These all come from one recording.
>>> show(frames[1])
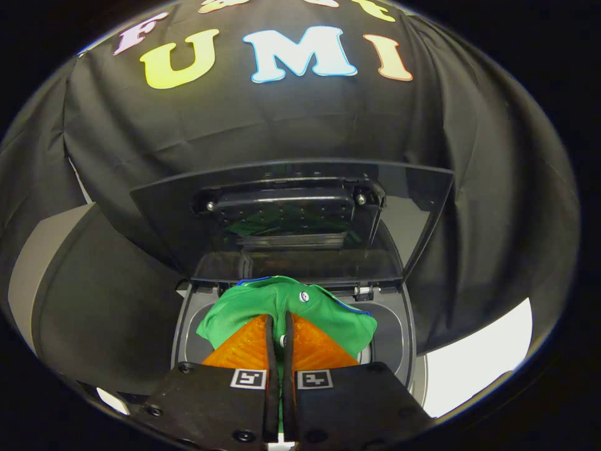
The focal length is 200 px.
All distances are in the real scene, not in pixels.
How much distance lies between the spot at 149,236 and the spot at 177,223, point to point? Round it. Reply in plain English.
Straight-line distance, the spot at 149,236 to the spot at 177,223: 83 cm.
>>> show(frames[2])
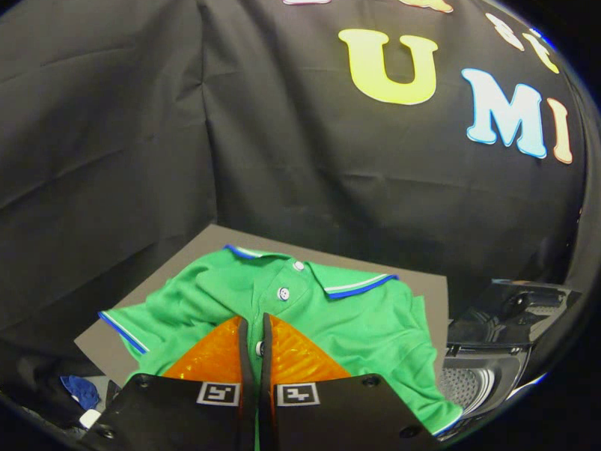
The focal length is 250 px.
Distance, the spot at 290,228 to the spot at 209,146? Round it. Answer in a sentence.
Between the spot at 290,228 and the spot at 209,146, the distance is 46 cm.
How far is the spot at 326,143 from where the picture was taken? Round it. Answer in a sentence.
The spot at 326,143 is at a depth of 75 cm.
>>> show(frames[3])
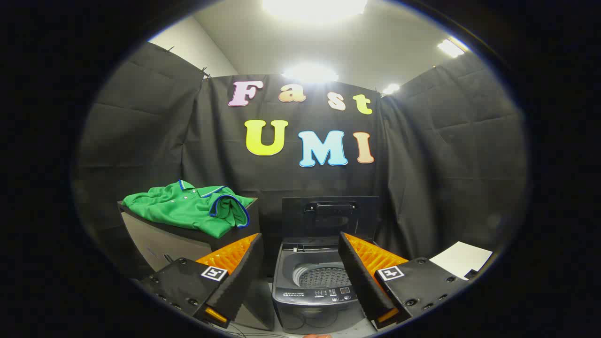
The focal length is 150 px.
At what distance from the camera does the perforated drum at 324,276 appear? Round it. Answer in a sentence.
The z-distance from the camera to the perforated drum at 324,276 is 44 cm.
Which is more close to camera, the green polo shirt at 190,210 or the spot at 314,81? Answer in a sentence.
The nearer to the camera, of the green polo shirt at 190,210 and the spot at 314,81, is the green polo shirt at 190,210.
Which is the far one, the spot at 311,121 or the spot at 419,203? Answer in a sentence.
For the spot at 311,121 versus the spot at 419,203, the deeper object is the spot at 311,121.
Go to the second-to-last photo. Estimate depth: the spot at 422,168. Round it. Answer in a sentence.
The depth of the spot at 422,168 is 72 cm.
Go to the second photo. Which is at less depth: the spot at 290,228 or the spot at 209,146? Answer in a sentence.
Comparing how far the spot at 290,228 and the spot at 209,146 are from the camera, the nearer is the spot at 209,146.
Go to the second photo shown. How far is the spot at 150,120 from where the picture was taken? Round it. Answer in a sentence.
The photo places the spot at 150,120 at a depth of 56 cm.
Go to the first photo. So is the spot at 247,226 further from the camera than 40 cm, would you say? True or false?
false
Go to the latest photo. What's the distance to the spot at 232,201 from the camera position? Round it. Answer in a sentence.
The spot at 232,201 has a depth from the camera of 26 cm.
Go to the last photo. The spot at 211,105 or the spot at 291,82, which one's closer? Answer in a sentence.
Of the spot at 291,82 and the spot at 211,105, the one in front from the camera's view is the spot at 211,105.
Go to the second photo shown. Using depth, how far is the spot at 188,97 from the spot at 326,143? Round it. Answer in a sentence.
Measured in 3D, the distance from the spot at 188,97 to the spot at 326,143 is 49 cm.
